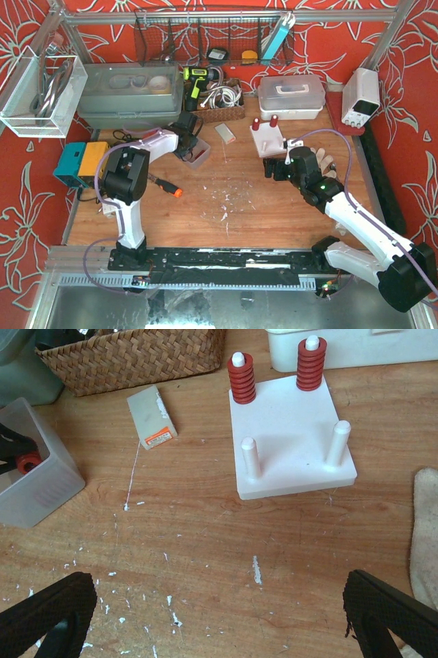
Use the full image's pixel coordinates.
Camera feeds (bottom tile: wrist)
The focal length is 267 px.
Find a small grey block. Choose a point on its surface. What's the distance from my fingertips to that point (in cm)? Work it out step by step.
Where the fingertips would meet: at (219, 583), depth ≈ 9.6 cm
Small grey block: at (151, 418), depth ≈ 35.8 cm
Forward = object depth − fingertip depth = 35.8 − 9.6 = 26.2 cm
Right of the fingertips ≈ -8.9 cm
Down from the fingertips ≈ -13.2 cm
Straight-line distance = √(forward² + right² + down²) = √(26.2² + (-8.9)² + (-13.2)²) = 30.7 cm
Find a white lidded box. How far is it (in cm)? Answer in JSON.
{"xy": [356, 346], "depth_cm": 31.1}
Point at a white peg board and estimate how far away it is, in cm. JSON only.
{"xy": [291, 438], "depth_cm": 29.7}
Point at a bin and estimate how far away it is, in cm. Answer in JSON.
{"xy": [34, 473], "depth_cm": 28.8}
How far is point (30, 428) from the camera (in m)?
0.38
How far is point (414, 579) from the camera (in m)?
0.22
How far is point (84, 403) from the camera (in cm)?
43.7
